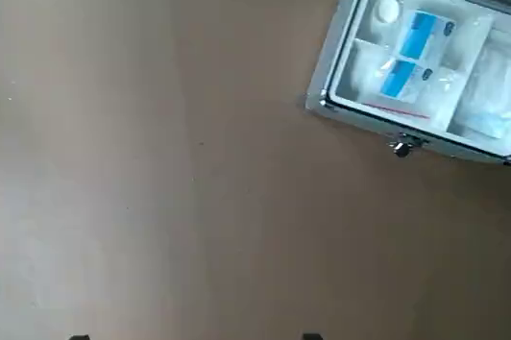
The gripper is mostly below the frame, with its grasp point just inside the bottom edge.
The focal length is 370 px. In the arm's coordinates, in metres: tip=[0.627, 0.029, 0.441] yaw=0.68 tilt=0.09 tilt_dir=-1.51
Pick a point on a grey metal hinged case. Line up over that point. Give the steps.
Grey metal hinged case: pixel (423, 62)
Going straight down, the gripper lands at: (230, 191)
Error right in the picture: about 0.222 m
Error up in the picture: about 0.166 m
Picture right, in the arm's axes = (cos(yaw), sin(yaw)) = (cos(0.68), sin(0.68)) = (0.778, 0.629)
Picture up, in the arm's axes = (-sin(yaw), cos(yaw)) = (-0.629, 0.778)
Move = error right * picture right + error up * picture up = 0.222 * (0.778, 0.629) + 0.166 * (-0.629, 0.778) = (0.068, 0.269) m
New position = tip + move = (0.627, 0.029) + (0.068, 0.269) = (0.695, 0.298) m
Length of the move = sqrt(0.068^2 + 0.269^2) = 0.277 m
Lined up to begin with (within 0.02 m)? 0.277 >= 0.02, so no
